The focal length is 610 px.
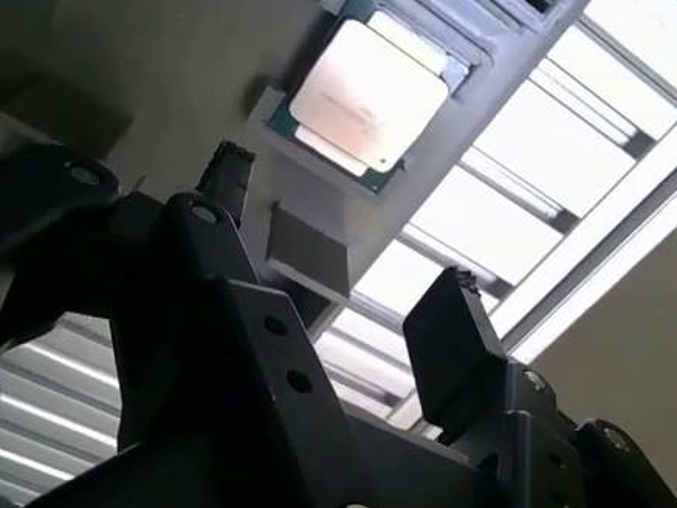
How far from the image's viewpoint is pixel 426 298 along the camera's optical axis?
6.12 inches

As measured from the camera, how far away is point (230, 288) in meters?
0.088

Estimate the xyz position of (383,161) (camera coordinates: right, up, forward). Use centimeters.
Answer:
(1.5, 3.2, 21.3)

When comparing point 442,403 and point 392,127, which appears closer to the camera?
point 442,403

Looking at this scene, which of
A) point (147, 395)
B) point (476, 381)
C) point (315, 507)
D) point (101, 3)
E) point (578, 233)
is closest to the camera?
point (315, 507)

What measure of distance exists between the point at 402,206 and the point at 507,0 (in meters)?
0.085

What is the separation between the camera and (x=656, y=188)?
0.247m

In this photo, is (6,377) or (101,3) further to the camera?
(6,377)

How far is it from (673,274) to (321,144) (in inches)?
47.35

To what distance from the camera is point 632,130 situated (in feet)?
0.766

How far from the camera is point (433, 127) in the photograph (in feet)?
0.720

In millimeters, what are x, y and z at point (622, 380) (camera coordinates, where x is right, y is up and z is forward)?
(631, -282, 1375)

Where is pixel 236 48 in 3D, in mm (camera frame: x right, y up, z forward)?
(-34, 69, 204)

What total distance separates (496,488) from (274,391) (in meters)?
0.038

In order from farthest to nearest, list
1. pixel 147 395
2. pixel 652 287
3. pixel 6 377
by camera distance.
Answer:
pixel 652 287 → pixel 6 377 → pixel 147 395

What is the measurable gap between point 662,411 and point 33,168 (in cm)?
160.6

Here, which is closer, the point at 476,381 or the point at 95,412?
the point at 476,381

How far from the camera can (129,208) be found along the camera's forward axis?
4.27 inches

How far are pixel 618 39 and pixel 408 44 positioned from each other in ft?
0.261

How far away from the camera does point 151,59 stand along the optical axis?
0.205 m

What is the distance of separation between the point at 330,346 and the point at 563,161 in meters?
0.127

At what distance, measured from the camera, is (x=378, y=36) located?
190 mm

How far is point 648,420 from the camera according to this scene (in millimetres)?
1450
